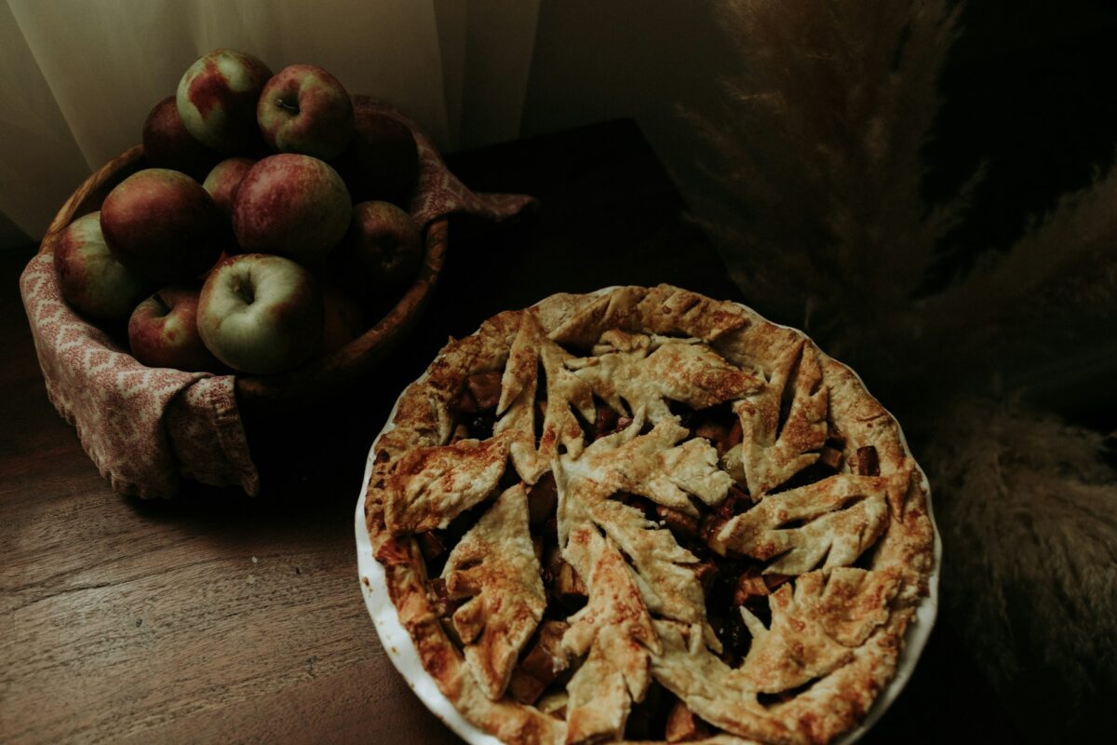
estimated 3D distance, the wooden bowl at column 317, row 370 to the apple at column 163, row 225	125 millimeters
lens-to-patterned cloth napkin at column 175, row 401 distance	748 millimeters
camera-to-spot at column 520, row 182 distance	995 millimeters
